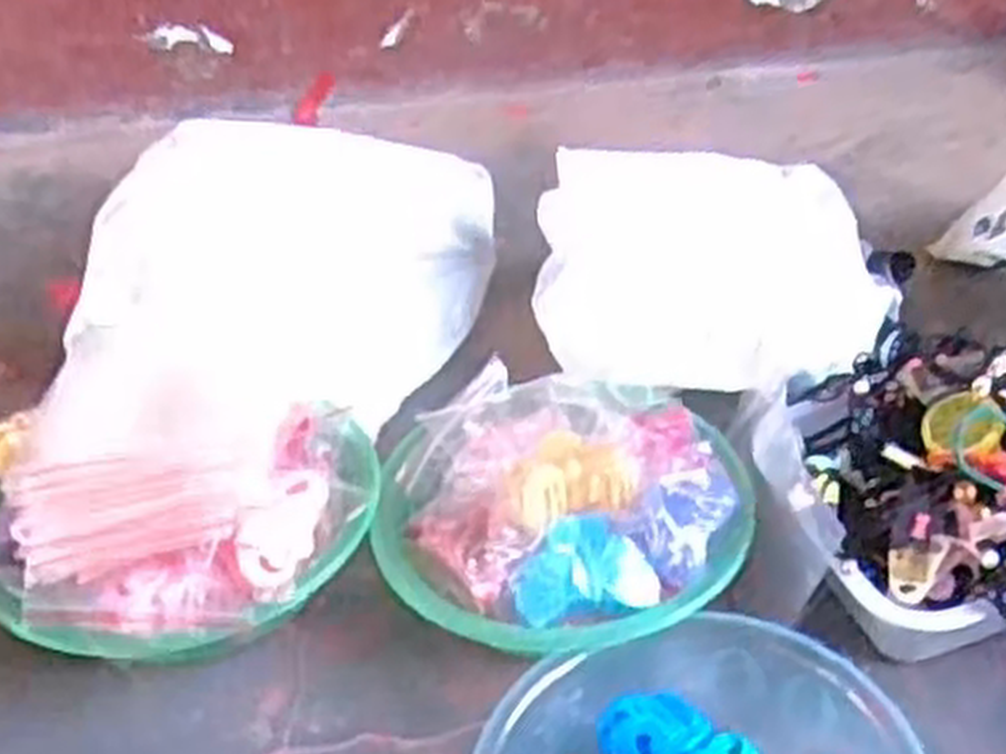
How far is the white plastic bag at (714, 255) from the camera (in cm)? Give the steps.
Edges: (537, 273), (896, 296)
Physical span: about 29.1 cm
Span in pixels = sqrt((896 - 537)^2 + (296 - 273)^2) = 360 px
Focal length: about 1270 px
Depth = focal length * physical span / span in pixels = 1270 * 29.1 / 360 = 102.7 cm
